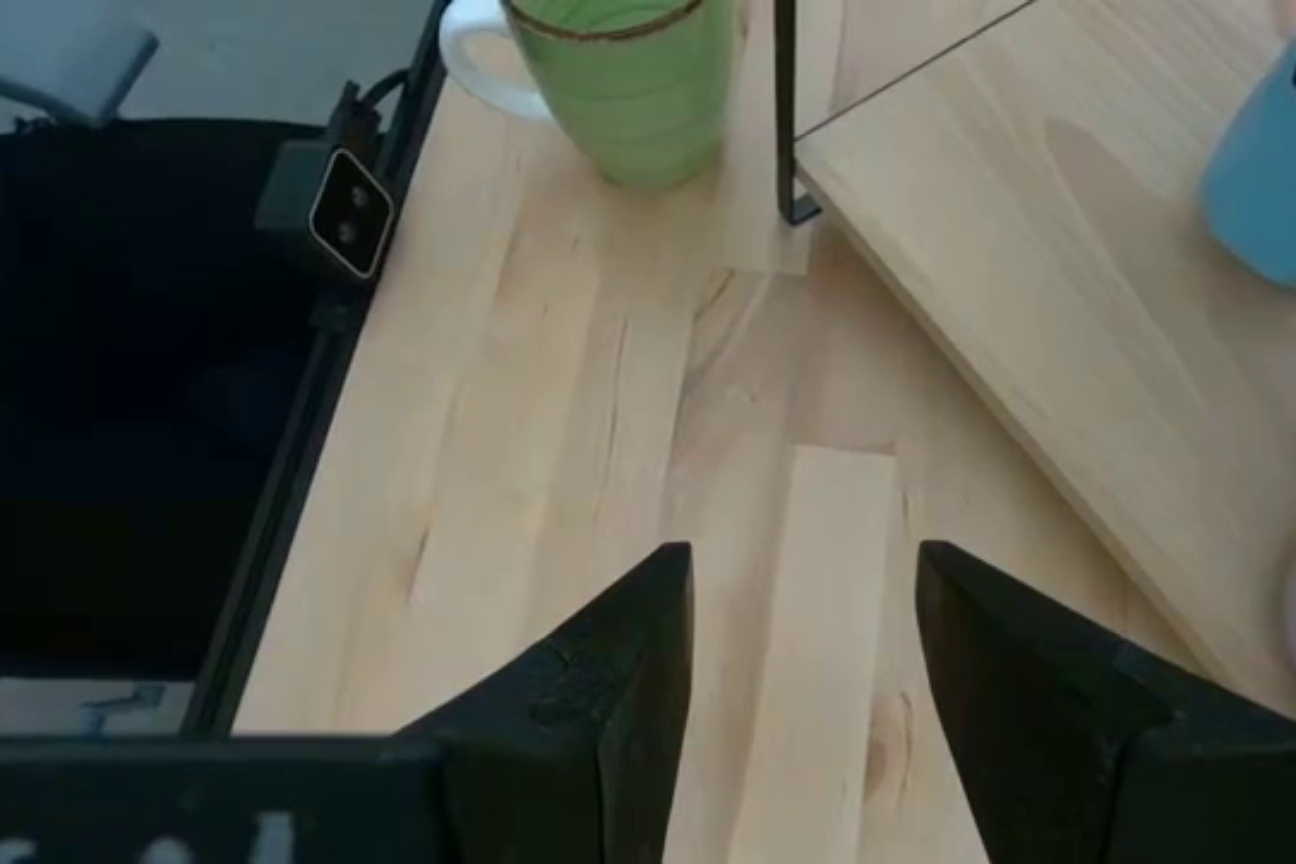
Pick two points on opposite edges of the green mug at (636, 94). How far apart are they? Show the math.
Real span: about 10.9 cm
Opposite edges: (474, 94), (726, 94)
Span in pixels = 726 - 474 = 252 px
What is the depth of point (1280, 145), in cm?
23.9
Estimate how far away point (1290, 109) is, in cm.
23.3
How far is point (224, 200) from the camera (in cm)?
53.8
